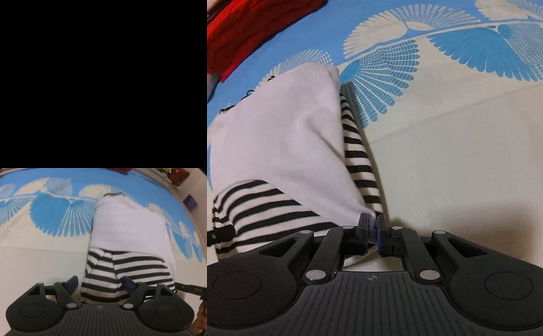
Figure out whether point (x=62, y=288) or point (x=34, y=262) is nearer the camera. Point (x=62, y=288), I think.
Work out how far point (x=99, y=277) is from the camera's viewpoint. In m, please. About 0.143m.
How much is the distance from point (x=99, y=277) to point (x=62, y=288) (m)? roughly 0.071m
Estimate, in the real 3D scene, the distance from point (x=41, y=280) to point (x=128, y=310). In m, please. About 0.181m apart.
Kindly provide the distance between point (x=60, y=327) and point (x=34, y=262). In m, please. approx 0.185m
